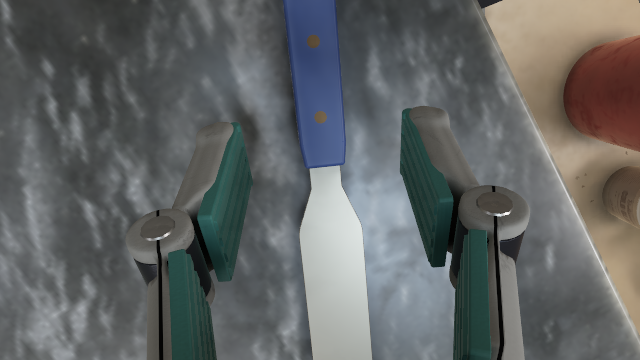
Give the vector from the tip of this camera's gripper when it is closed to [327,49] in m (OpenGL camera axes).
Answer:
(0.002, 0.058, -0.072)

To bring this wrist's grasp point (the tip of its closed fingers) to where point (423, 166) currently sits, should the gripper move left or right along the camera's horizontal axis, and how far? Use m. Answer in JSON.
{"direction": "right", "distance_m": 0.026}

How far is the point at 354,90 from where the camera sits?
0.231 metres

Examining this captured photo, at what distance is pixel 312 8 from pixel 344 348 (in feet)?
0.596

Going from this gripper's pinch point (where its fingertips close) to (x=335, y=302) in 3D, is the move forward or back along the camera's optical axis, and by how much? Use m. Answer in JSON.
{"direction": "forward", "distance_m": 0.112}

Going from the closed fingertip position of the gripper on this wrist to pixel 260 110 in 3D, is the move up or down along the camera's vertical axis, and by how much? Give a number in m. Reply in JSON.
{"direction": "up", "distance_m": 0.033}

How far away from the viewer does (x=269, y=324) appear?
25.6cm

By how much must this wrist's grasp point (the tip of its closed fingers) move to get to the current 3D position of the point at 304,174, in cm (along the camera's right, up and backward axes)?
(-1.0, 0.0, -10.2)

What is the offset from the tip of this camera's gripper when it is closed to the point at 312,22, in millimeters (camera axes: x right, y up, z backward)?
(-5, 69, -69)

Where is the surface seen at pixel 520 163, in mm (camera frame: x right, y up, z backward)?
(109, 9, -243)

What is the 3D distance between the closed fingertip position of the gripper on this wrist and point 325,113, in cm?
8.4

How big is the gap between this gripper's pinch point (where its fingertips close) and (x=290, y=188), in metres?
0.105

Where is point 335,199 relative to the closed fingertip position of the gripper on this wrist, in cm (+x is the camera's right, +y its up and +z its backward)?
(0.7, -1.3, -9.8)

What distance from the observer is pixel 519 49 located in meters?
1.099

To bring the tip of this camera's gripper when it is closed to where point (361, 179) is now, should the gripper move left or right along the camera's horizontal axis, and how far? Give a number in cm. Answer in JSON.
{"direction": "right", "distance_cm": 2.1}

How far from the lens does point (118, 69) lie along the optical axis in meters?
0.222

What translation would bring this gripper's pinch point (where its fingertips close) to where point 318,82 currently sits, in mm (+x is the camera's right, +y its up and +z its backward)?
(-2, 43, -76)

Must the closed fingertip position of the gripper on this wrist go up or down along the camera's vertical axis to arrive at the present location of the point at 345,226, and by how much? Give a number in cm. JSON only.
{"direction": "down", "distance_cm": 2.7}

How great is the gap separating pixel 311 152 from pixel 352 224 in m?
0.046
